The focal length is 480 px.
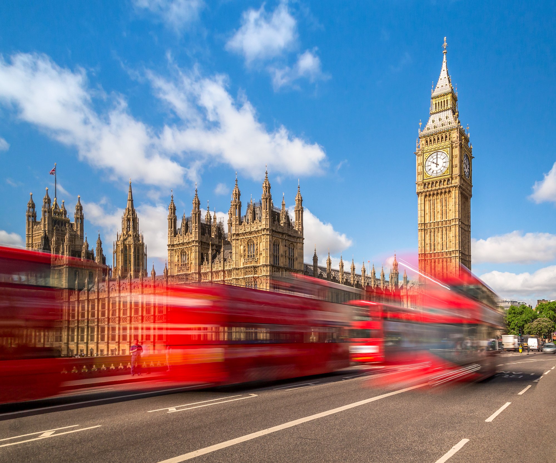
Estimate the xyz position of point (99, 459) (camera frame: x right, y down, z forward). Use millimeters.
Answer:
(-3185, 4059, 8492)

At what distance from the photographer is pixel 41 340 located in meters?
14.3

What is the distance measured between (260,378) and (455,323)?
8.20 meters

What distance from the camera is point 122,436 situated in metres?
10.2

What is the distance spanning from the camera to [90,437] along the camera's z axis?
10.1 m

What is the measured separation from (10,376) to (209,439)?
23.1 feet

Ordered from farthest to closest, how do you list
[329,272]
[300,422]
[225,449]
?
[329,272], [300,422], [225,449]

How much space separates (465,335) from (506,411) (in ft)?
21.0

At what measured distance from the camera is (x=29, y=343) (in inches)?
549

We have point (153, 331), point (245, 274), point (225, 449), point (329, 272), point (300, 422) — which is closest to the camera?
point (225, 449)

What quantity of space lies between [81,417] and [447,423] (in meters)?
9.42

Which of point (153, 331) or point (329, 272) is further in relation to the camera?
point (329, 272)

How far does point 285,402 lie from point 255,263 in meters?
48.2

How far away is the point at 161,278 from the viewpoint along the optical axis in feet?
230

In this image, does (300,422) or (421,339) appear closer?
(300,422)

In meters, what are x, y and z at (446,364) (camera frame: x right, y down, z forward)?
(6.78, 5.37, 19.22)

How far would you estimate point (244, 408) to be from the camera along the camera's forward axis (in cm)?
1362

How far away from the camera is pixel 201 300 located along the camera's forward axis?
1705cm

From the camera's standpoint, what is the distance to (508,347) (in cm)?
7888

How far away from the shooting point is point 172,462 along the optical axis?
822 cm

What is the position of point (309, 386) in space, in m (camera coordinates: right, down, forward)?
(1.31, 6.38, 19.59)

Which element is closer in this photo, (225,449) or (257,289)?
(225,449)

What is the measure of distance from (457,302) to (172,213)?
6137 cm
